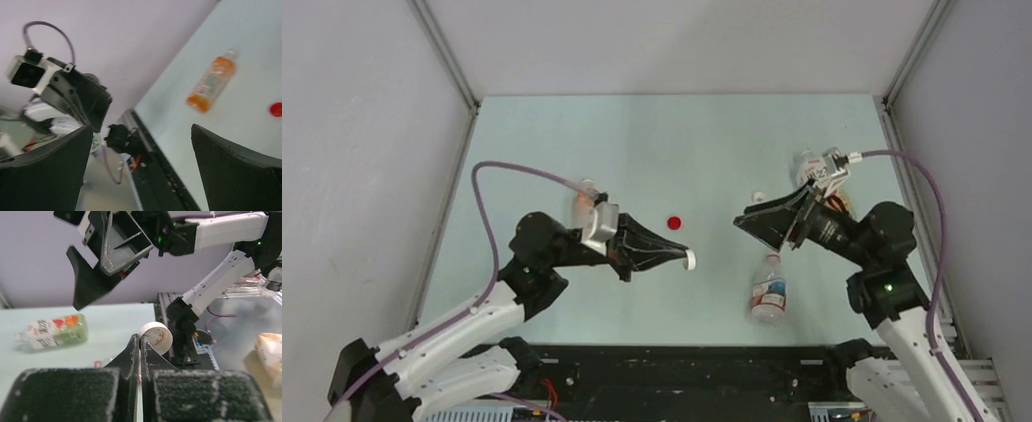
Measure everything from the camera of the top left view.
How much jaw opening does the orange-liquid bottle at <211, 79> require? ~73 mm
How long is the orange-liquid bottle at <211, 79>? ~218 mm
